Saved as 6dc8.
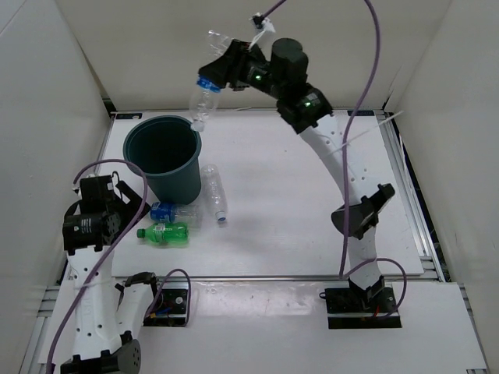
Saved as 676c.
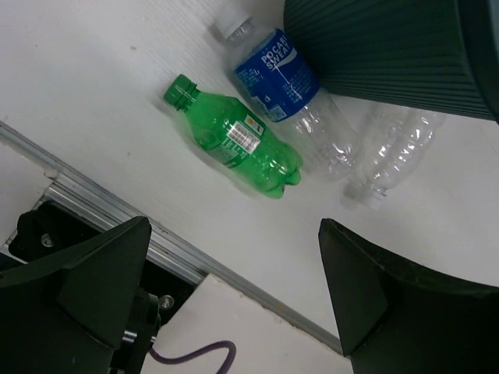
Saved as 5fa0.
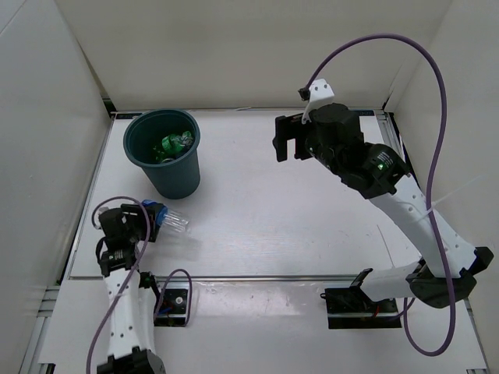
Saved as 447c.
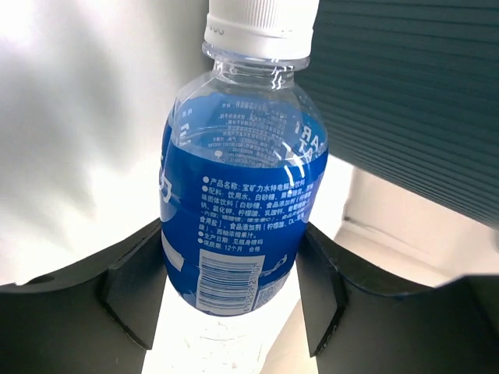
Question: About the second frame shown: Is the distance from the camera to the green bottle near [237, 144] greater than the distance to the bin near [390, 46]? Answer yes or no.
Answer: Yes

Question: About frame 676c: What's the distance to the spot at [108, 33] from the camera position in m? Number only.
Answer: 0.287

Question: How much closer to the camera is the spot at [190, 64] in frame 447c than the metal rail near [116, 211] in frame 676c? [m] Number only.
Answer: 0.097

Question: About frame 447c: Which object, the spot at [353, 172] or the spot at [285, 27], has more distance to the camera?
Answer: spot at [353, 172]

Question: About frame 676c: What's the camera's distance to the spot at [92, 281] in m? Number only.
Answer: 0.097

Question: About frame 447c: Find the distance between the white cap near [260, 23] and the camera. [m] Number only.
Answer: 0.087

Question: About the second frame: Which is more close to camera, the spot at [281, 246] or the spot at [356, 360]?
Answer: spot at [356, 360]

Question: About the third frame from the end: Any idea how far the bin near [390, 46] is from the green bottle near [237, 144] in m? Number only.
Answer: 0.149

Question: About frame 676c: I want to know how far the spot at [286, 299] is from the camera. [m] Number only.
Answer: 0.438

